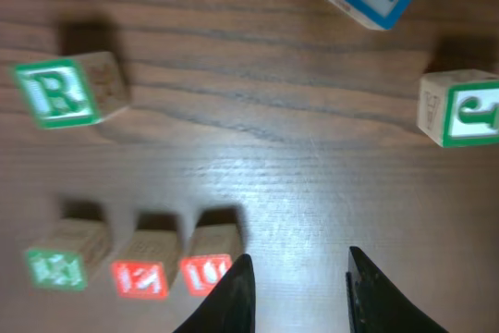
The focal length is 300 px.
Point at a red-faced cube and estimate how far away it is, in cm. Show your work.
Position in the image: (215, 248)
Opposite edges: (185, 282), (232, 225)
Size in the image = √((232 − 185)² + (282 − 225)²) = 74 px
Actual size ≈ 4.4 cm
Distance from the camera = focal length × actual size ÷ size in the image = 300 × 4.4 ÷ 74 = 17.8 cm
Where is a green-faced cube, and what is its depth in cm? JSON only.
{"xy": [466, 95], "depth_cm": 13.4}
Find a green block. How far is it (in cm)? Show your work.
Position in the image: (57, 273)
Opposite edges: (29, 267), (84, 273)
Size in the image = √((84 − 29)² + (273 − 267)²) = 55 px
Actual size ≈ 3.1 cm
Distance from the camera = focal length × actual size ÷ size in the image = 300 × 3.1 ÷ 55 = 16.9 cm
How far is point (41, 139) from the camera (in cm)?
17.6
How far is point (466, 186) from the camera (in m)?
0.188
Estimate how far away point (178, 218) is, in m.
0.200
